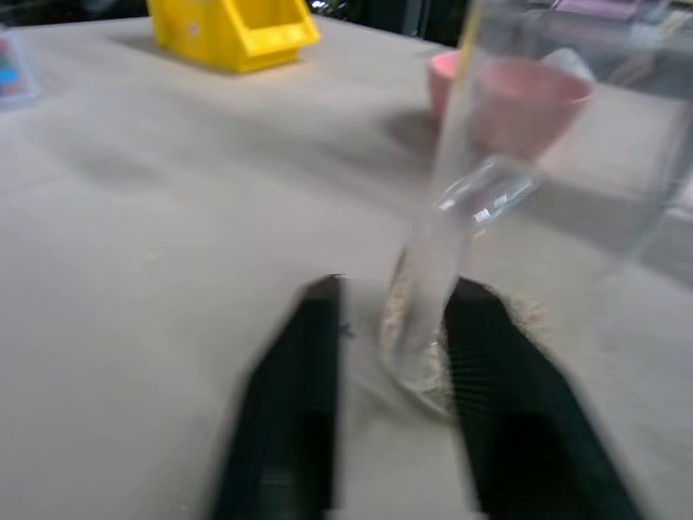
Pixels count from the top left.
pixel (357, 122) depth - 0.357 meters.
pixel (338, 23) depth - 0.706 meters.
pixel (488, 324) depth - 0.076 meters.
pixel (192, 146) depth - 0.295 meters.
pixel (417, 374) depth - 0.148 meters.
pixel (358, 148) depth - 0.313 meters.
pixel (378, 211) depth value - 0.245 meters.
